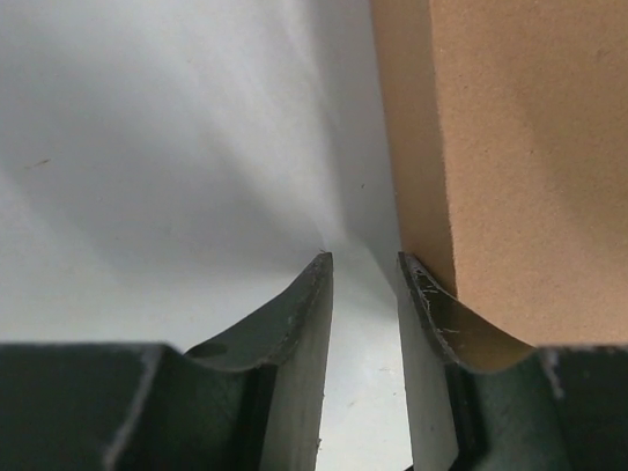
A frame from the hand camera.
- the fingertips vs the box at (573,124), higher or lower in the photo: lower
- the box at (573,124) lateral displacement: right by 78 millimeters
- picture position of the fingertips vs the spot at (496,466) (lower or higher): higher
